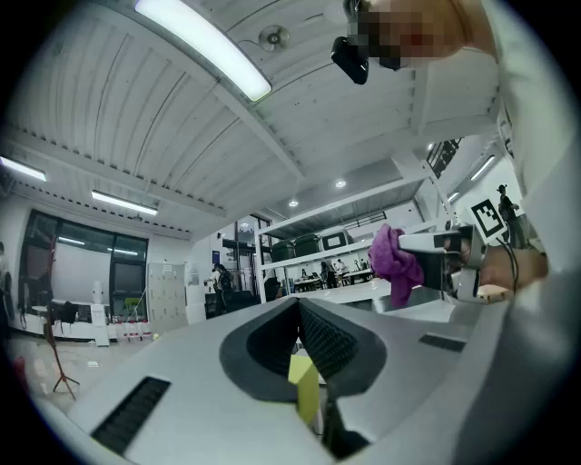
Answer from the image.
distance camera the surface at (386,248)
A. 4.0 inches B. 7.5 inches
B
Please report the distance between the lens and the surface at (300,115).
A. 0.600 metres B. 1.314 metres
B
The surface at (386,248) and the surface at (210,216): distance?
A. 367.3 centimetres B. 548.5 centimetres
A
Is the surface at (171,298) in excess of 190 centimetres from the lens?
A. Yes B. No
A
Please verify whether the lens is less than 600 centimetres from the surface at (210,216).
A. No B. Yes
B
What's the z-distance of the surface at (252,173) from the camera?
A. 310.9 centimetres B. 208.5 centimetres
B
